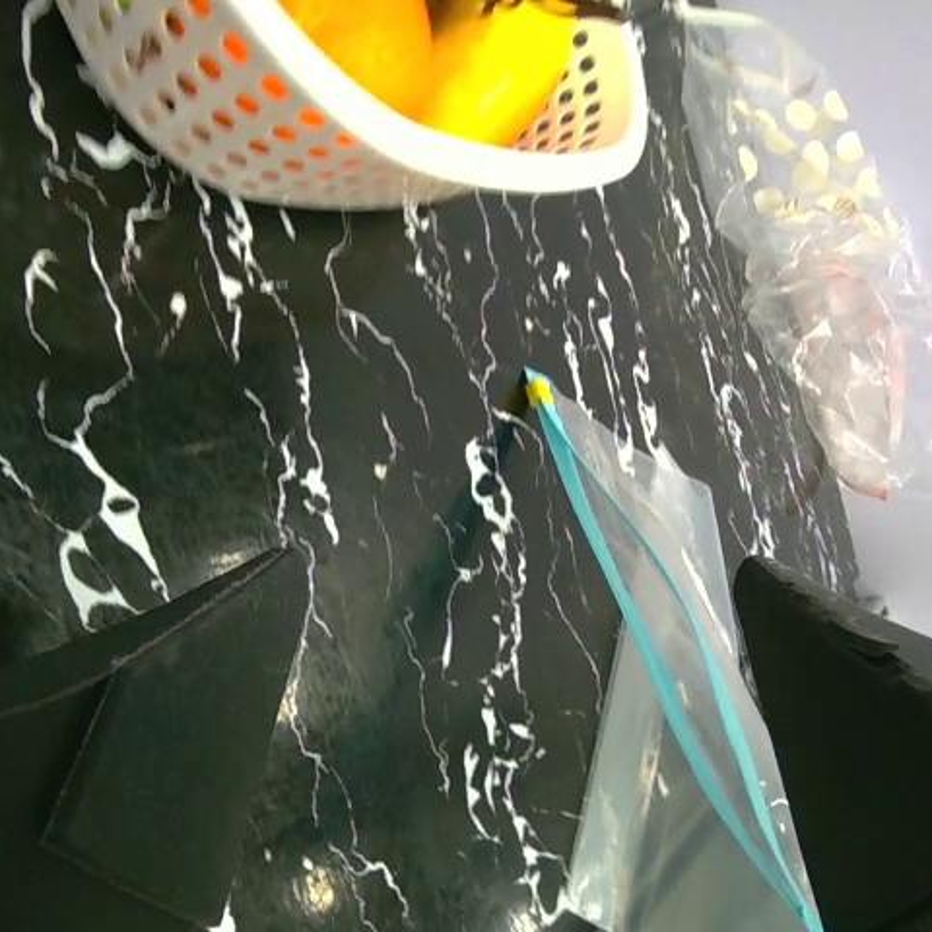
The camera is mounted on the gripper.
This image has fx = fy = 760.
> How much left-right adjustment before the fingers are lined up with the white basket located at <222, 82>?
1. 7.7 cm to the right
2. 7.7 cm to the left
2.
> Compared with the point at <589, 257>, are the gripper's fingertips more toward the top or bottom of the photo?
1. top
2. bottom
2.
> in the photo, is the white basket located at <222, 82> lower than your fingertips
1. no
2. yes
1.
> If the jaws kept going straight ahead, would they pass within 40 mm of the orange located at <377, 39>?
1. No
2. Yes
1.
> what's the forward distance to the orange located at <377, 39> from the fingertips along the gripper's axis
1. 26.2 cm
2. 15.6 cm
2.
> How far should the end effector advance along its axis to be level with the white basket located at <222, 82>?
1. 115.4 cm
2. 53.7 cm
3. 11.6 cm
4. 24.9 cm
3.
